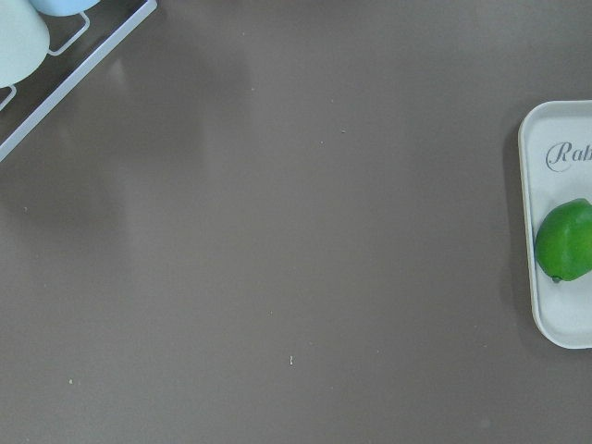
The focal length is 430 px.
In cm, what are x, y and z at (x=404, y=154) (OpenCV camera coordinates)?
(9.8, -6.3, 39.1)

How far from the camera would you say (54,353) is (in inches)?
14.31

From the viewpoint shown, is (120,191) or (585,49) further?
(585,49)

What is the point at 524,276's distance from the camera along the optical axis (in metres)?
0.39

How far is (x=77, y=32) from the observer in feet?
1.25

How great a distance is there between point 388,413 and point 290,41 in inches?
13.48

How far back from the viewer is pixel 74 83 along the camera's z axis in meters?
0.38

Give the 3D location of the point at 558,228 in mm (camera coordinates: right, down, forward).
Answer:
(215, 4, 352)

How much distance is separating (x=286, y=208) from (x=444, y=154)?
153mm

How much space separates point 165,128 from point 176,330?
178 millimetres

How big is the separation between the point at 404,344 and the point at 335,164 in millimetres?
171

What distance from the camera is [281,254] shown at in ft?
1.24

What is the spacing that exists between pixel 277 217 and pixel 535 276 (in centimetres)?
23.1

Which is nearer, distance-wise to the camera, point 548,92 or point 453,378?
point 453,378

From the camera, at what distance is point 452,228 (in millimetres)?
388

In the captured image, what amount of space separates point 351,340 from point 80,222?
25.7cm

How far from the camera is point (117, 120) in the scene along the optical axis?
381 mm

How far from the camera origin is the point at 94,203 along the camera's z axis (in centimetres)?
37.5

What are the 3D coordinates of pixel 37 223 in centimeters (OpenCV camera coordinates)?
(-22.4, -0.1, 37.1)

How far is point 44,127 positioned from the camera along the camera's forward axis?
378 mm
